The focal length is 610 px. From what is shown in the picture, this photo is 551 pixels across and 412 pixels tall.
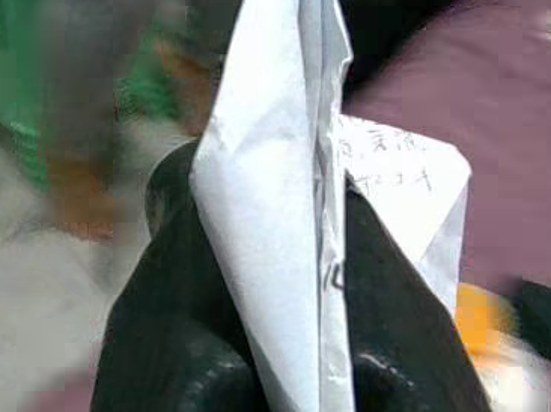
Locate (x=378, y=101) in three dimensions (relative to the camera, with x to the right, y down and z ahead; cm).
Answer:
(10.1, -10.4, 61.5)

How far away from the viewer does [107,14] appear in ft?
2.29

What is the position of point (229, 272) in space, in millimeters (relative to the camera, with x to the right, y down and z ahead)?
(-5, 6, 59)

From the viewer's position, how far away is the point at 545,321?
0.45 m

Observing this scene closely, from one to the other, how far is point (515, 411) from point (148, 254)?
1.258ft

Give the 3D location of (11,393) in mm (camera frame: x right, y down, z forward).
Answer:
(-365, 259, 838)

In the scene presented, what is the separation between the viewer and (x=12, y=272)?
93.5cm

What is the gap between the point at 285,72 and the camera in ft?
0.20

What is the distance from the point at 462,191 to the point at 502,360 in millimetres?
337

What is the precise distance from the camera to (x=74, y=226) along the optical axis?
0.98 meters

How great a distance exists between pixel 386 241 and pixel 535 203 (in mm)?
515

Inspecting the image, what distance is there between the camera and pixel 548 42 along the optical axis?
30.02 inches

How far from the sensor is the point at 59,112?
82.9cm

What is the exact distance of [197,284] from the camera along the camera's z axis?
60mm

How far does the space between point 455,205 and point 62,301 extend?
2.937 feet

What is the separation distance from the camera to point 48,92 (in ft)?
2.66

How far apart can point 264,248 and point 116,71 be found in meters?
0.79
